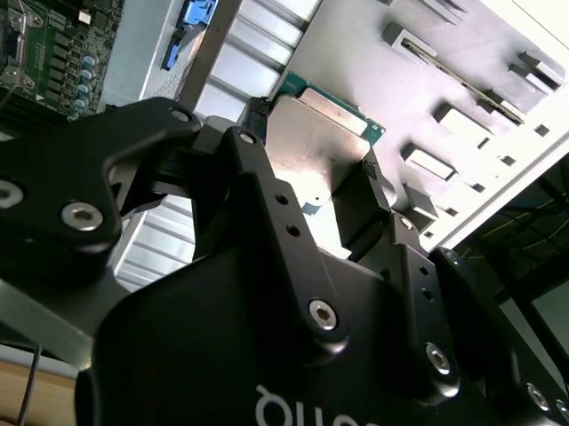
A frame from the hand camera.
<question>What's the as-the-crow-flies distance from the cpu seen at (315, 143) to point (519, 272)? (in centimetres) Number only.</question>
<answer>184.5</answer>
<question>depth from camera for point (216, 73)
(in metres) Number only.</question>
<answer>0.314</answer>
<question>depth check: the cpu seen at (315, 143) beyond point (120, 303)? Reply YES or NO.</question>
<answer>YES</answer>
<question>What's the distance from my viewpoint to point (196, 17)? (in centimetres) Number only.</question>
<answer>16.6</answer>
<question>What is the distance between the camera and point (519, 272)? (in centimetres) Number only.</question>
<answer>160.8</answer>
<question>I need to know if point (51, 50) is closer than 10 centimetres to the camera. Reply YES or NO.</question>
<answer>NO</answer>
